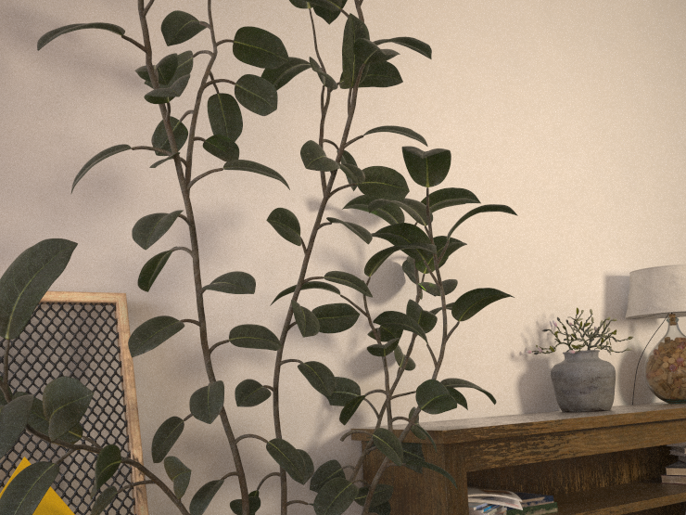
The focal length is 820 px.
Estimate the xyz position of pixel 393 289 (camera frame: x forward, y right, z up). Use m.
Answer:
(2.96, 0.18, -0.12)

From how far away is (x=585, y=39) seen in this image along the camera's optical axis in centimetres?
388

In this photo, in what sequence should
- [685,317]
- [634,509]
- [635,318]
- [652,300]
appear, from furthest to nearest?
[685,317], [635,318], [652,300], [634,509]

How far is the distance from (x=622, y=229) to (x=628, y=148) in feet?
1.36

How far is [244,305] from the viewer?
8.50 feet

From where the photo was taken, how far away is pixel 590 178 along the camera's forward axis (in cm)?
374

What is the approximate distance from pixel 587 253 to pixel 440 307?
3.60 feet

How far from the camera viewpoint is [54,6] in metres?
2.38

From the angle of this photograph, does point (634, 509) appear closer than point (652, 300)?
Yes

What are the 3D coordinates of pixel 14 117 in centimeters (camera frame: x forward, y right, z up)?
(226, -91, 39)

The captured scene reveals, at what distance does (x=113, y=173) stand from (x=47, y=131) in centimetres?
22

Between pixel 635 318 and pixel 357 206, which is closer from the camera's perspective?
pixel 357 206

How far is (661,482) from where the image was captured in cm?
348

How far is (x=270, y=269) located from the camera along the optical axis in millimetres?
2669

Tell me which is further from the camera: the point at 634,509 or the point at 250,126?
the point at 634,509

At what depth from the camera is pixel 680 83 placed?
4.31 m

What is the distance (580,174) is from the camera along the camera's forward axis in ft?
12.2

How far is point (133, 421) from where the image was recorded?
7.10 ft

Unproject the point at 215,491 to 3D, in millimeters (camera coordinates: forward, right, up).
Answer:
(1827, -287, -525)

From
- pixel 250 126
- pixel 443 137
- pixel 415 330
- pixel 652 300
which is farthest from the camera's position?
pixel 652 300

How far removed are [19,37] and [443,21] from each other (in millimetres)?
1700

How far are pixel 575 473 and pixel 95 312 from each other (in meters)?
2.06

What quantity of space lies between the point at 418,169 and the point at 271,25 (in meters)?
0.89
